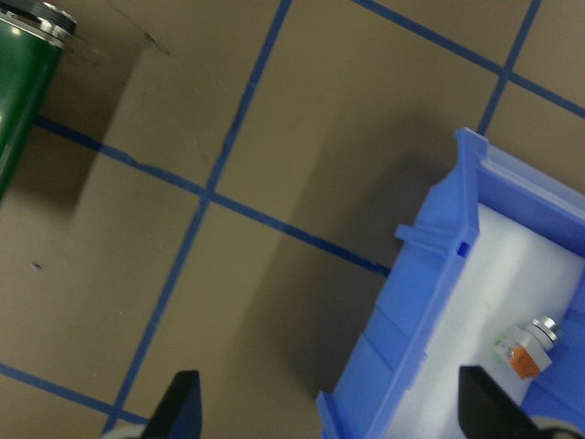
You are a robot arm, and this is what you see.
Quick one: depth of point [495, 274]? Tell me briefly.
From the lens, point [495, 274] is about 17.8 in away.
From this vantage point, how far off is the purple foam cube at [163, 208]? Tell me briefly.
I don't see a purple foam cube.
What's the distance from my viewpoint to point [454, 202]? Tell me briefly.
Along the camera's viewing axis, point [454, 202] is 14.0 in out.
